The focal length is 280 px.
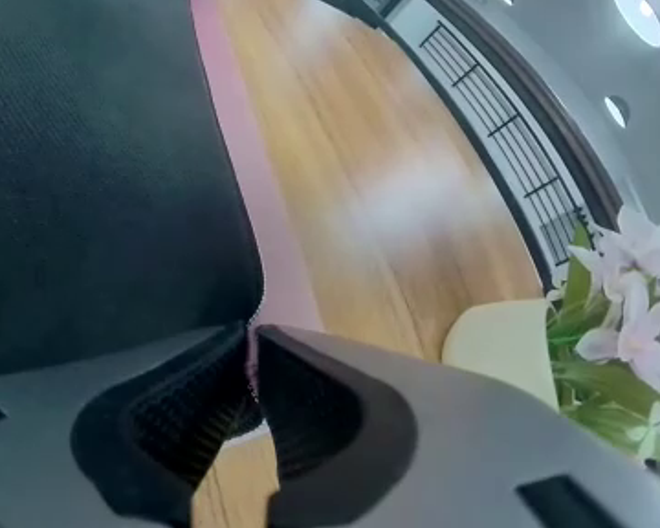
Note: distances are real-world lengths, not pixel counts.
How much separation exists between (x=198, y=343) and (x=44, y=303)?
2.74 inches

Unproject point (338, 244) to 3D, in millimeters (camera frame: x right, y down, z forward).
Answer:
(6, -12, 185)

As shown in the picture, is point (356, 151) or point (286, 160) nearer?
point (286, 160)

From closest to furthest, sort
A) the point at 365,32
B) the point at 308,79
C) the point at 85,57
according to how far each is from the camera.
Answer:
1. the point at 85,57
2. the point at 308,79
3. the point at 365,32

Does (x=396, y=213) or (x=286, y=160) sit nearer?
(x=286, y=160)

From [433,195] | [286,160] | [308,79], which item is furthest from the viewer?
[433,195]

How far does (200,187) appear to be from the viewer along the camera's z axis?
120 mm

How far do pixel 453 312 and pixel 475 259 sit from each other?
110 millimetres

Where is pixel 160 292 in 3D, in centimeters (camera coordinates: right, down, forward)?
(-7.1, 1.5, 10.6)

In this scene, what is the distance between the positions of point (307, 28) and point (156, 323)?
1.295 ft

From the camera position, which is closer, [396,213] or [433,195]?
[396,213]

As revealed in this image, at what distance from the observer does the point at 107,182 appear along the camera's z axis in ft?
0.304

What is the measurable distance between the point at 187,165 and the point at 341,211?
0.370ft

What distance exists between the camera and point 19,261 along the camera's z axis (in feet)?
0.229

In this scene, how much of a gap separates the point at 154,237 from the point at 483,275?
13.64 inches

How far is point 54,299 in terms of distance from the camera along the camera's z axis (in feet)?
0.262

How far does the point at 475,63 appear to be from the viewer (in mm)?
4372

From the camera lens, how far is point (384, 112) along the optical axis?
1.050 ft

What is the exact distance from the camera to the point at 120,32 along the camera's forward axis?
0.306ft

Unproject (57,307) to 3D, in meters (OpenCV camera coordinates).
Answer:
(-0.105, 0.025, 0.081)

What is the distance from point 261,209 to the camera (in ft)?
0.492

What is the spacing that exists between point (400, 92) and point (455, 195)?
0.629 ft

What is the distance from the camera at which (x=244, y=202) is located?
0.142 metres
